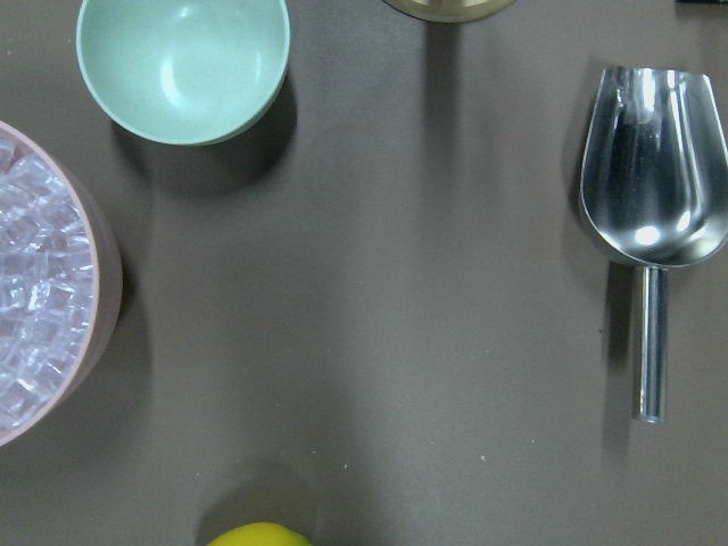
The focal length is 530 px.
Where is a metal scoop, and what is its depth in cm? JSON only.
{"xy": [653, 204], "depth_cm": 34.1}
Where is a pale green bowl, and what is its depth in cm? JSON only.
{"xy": [180, 71], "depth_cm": 37.6}
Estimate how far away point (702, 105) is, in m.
0.343
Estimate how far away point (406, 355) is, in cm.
37.3
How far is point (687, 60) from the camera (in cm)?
36.8
